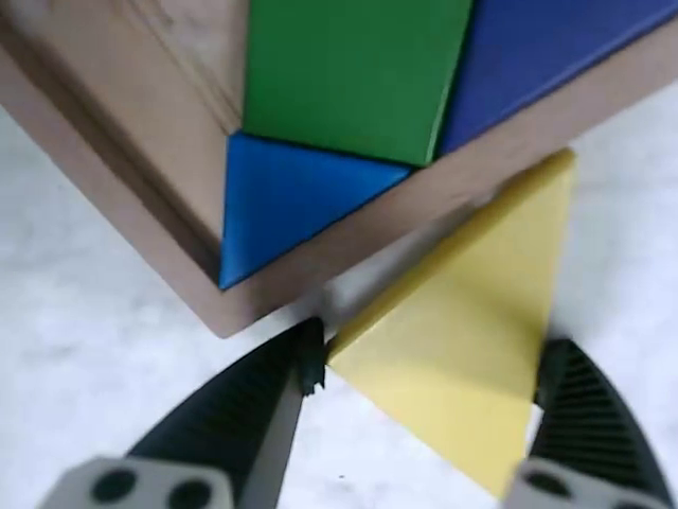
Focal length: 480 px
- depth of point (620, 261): 10 cm
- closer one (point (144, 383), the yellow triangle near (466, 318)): The yellow triangle near (466, 318)
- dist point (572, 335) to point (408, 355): 4 cm
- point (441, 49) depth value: 7 cm
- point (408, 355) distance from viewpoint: 11 cm
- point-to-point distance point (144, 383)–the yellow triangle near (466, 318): 9 cm
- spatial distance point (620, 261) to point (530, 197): 3 cm
